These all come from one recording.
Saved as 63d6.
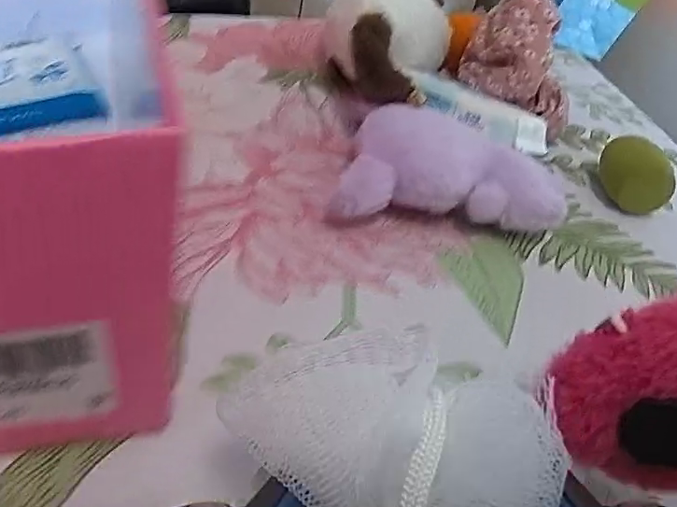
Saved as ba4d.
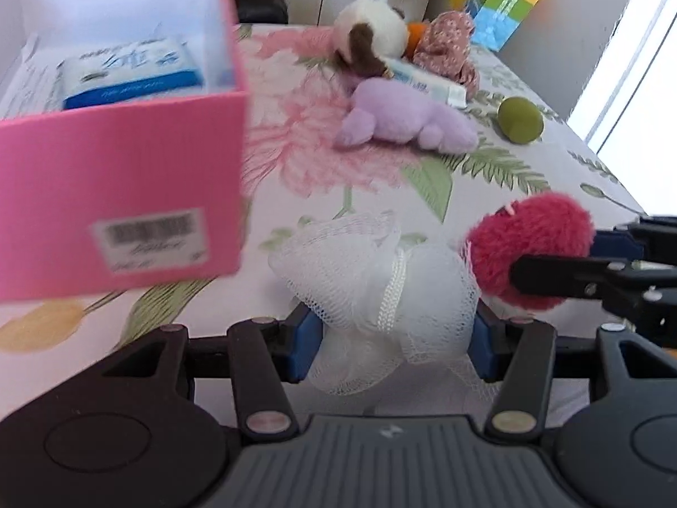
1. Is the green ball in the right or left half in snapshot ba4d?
right
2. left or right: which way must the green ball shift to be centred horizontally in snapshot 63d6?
left
